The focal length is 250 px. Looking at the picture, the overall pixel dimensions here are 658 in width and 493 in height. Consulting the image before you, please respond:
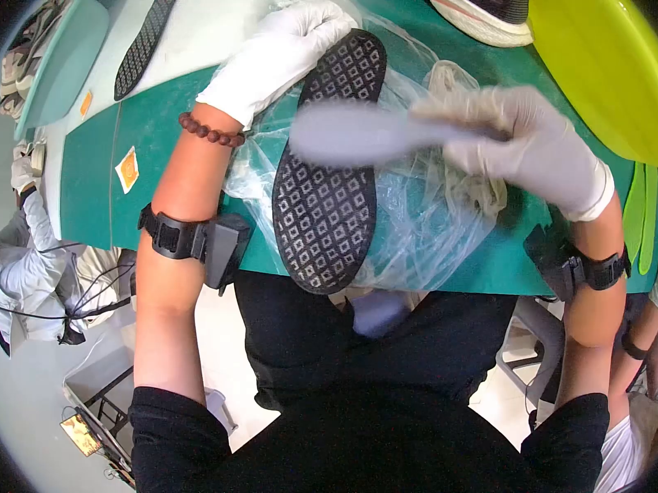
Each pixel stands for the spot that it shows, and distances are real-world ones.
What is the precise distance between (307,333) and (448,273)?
29.8 centimetres

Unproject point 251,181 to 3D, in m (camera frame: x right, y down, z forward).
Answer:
(-0.072, -0.061, 0.222)

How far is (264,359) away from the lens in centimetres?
43.0

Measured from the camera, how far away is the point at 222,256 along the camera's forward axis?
0.20 m

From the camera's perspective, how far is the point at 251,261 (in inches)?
9.39

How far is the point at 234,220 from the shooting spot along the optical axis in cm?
20.6

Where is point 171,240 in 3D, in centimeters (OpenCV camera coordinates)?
(-13.3, -0.5, 18.4)

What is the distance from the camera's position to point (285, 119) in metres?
0.20

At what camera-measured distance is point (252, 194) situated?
0.22 meters

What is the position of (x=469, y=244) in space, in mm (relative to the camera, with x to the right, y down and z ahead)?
(127, -1, 203)

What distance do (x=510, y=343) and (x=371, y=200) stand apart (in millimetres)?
1255

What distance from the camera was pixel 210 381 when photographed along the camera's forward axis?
1.31 metres

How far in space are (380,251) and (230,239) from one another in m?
0.13

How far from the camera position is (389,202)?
20.7 cm

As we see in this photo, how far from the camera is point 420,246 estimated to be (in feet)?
0.69
